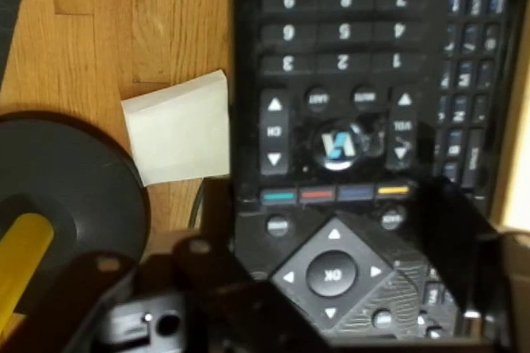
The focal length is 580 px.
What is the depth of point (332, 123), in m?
0.149
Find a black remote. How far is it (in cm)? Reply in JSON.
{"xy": [379, 1], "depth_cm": 14.2}
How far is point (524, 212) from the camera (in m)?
0.169
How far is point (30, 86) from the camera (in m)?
0.900
